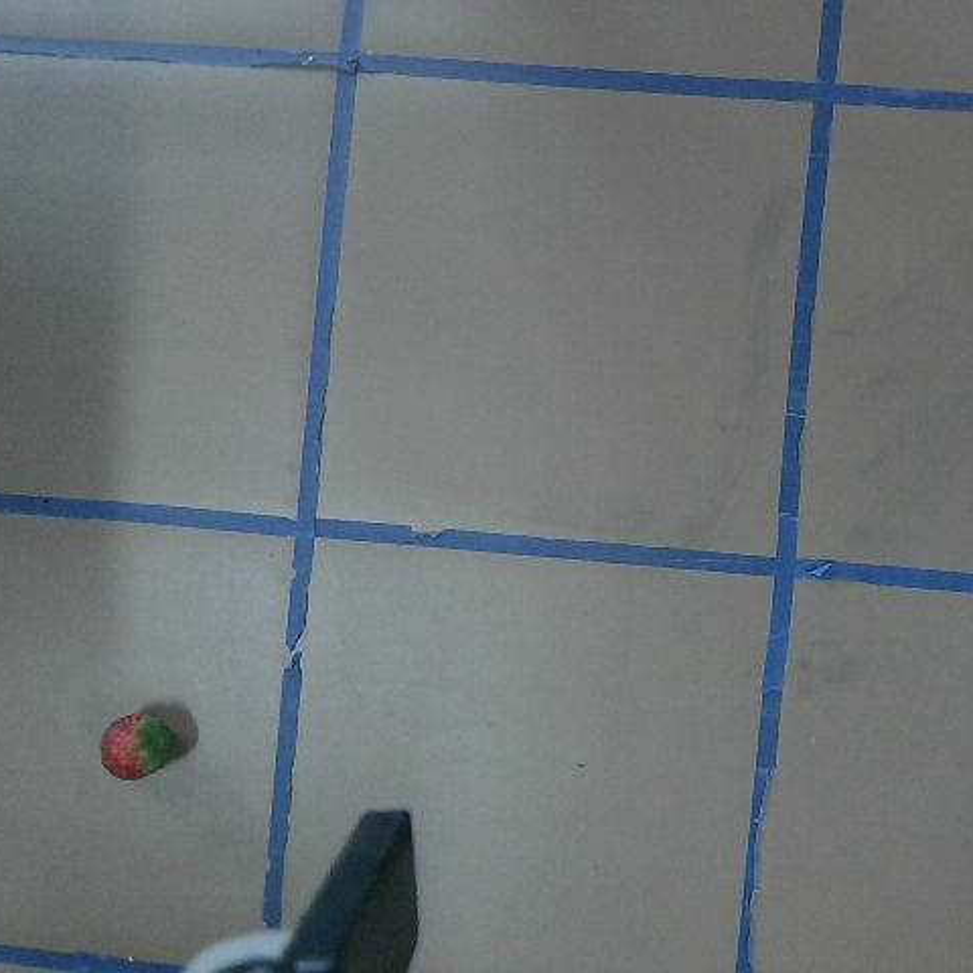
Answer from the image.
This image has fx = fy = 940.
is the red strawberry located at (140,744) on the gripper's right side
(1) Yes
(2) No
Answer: (2) No
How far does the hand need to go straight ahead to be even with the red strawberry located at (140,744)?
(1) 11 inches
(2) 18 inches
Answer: (1) 11 inches
